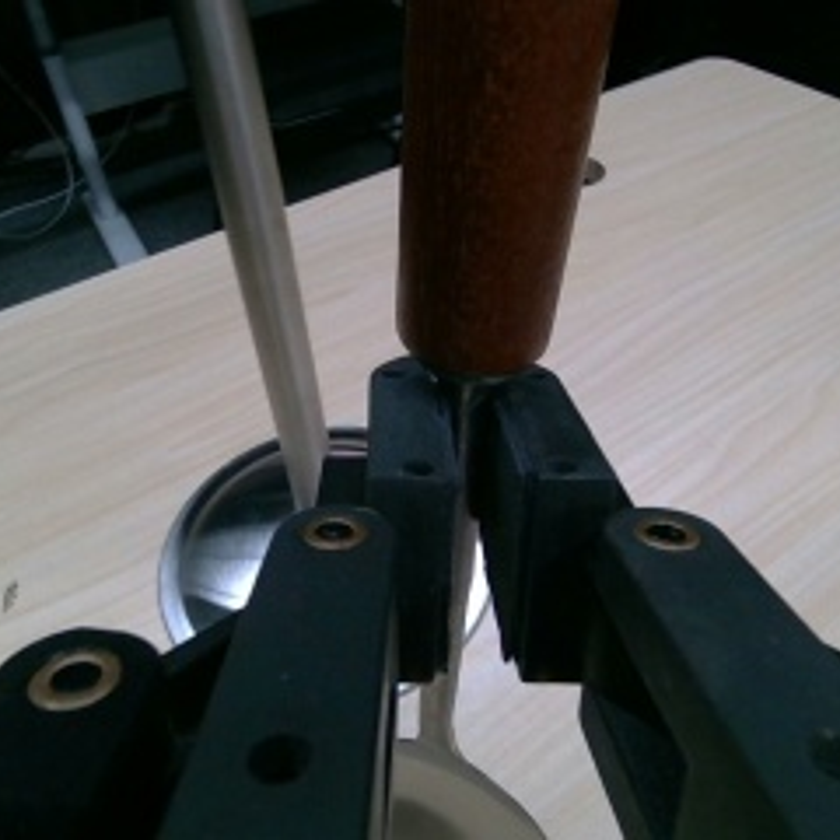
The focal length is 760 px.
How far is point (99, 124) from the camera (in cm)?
172.8
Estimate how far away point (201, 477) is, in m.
0.374
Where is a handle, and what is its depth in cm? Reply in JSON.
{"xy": [505, 57], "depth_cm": 7.4}
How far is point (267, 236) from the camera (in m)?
0.204
